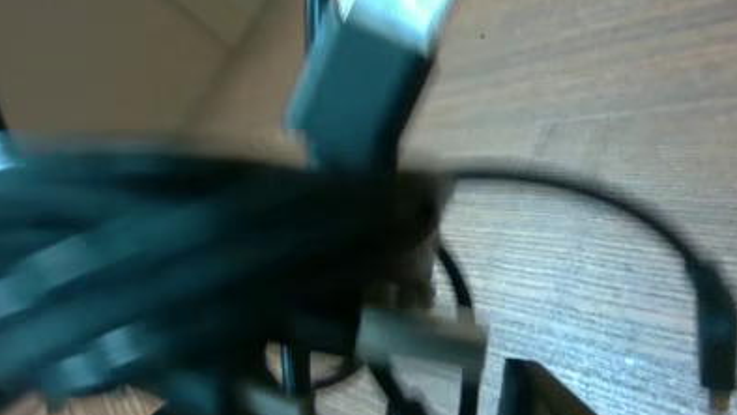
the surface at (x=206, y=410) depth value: 0.070 metres.
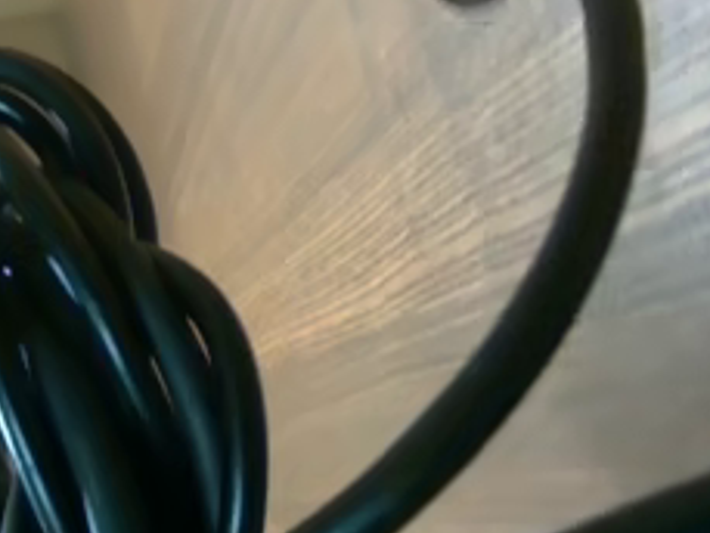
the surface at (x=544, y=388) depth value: 0.236 metres.
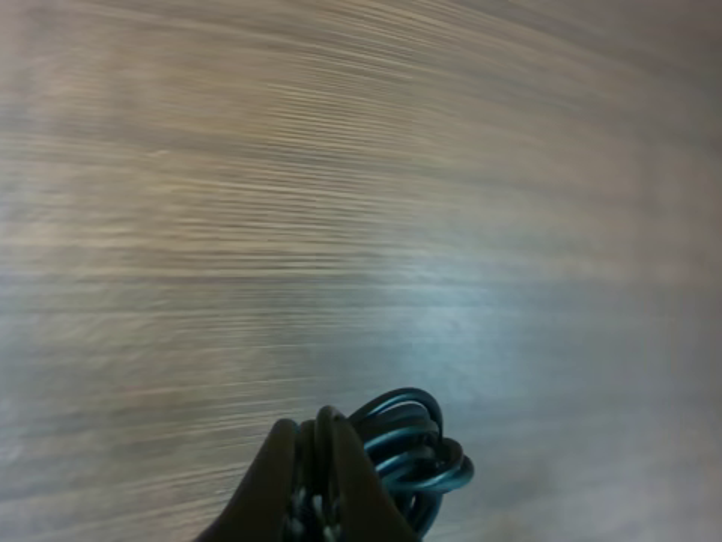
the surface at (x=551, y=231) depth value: 0.304 metres.
